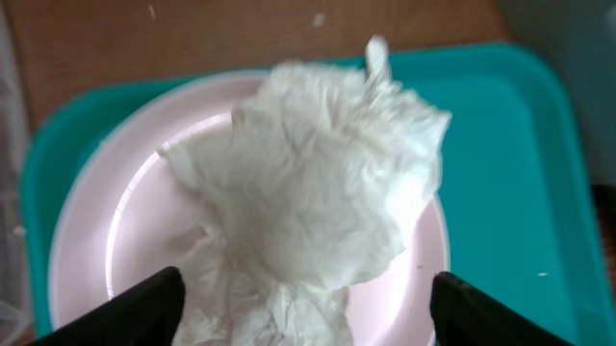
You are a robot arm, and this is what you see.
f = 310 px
What's the horizontal offset of the large white plate seen at (125, 234) from the tool tip in this view?
A. left: 89 mm
B. right: 89 mm
Answer: A. left: 89 mm
How far is the large white plate seen at (125, 234) beyond where the jaws currently end, along the gripper axis?
A. 116 mm
B. 53 mm
C. 36 mm
D. 78 mm
Answer: B. 53 mm
